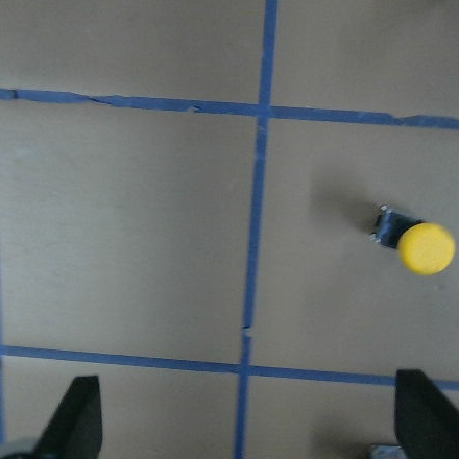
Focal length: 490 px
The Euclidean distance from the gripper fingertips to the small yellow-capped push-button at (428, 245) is 10 in.
